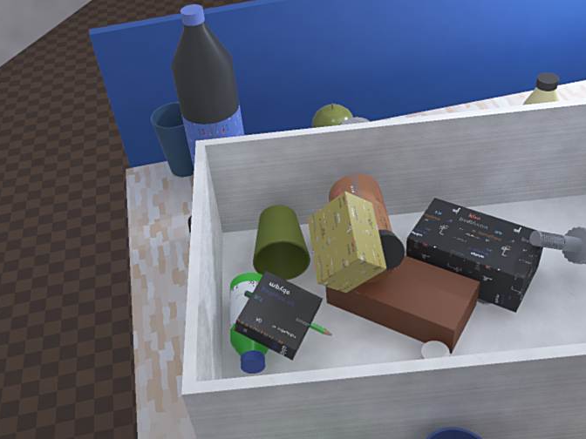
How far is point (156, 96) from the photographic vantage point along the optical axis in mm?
1223

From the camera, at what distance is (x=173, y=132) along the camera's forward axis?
105.5 centimetres

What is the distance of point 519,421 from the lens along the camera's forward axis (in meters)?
0.70

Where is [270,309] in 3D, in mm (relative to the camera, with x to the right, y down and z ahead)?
(-27, 108, 800)

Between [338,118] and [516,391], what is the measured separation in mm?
586

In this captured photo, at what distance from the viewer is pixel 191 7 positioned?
0.90 meters

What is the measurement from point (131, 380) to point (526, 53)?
1.25 metres

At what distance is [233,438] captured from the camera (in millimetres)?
682

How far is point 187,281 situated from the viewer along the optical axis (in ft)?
3.13

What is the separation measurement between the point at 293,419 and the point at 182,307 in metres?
0.31

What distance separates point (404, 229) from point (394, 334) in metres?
0.19

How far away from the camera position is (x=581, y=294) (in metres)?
0.88

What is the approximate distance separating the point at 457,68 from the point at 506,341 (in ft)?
2.19

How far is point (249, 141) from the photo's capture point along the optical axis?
90.6 centimetres

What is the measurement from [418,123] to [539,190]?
238 millimetres

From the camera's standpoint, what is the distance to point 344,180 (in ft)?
2.98

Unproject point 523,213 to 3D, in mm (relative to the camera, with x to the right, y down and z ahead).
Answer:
(341, -8, 999)

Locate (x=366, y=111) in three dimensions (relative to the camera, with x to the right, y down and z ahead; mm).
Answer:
(148, -218, 1347)
